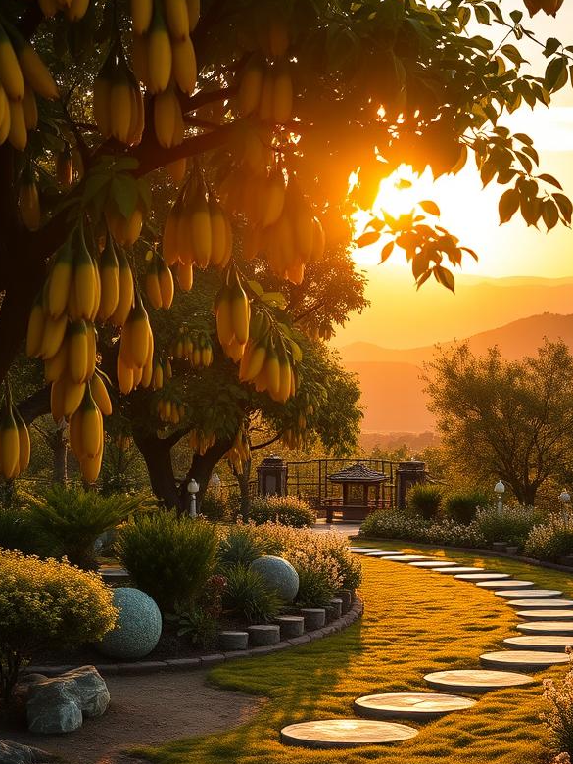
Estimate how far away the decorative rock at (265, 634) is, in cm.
1125.0
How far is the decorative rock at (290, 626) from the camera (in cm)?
1171.9
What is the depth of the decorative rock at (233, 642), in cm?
1091.4
